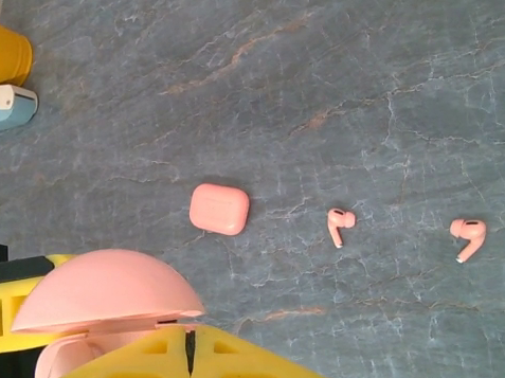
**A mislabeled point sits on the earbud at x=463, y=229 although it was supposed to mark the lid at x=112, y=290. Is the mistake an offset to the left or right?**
right

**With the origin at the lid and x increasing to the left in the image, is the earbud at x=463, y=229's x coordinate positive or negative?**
negative

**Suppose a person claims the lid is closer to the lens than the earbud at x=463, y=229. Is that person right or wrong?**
right

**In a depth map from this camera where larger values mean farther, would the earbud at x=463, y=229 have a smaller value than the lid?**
no

